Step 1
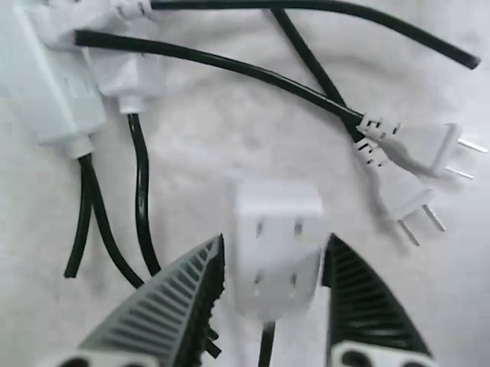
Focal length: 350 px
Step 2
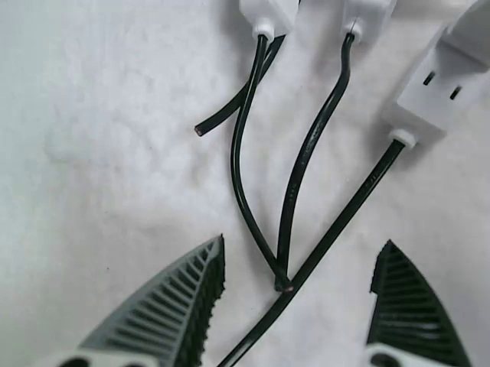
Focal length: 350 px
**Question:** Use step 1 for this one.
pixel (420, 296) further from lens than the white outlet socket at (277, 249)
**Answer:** yes

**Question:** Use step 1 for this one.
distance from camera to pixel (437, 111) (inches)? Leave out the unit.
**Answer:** 5.6

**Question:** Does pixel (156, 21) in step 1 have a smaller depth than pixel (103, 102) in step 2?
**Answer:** yes

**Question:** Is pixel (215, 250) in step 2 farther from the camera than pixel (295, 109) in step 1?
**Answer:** no

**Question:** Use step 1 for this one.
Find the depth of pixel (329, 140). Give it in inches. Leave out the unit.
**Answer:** 5.8

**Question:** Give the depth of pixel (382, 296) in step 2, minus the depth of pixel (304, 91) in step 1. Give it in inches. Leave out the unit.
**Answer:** -1.7

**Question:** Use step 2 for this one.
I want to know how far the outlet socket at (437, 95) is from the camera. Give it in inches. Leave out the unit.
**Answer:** 5.2

